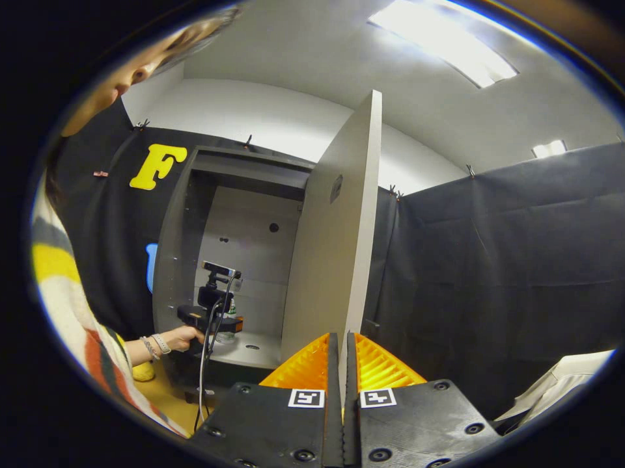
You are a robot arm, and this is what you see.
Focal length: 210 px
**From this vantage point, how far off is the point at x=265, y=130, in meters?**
approximately 1.323 m

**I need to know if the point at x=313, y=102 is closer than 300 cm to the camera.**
yes

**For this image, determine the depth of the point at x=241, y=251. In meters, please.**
approximately 0.760 m

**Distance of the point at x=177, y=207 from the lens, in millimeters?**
approximately 490 mm

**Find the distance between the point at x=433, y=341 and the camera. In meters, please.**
approximately 0.786 m

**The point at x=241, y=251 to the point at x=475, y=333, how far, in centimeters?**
approximately 107.0 cm

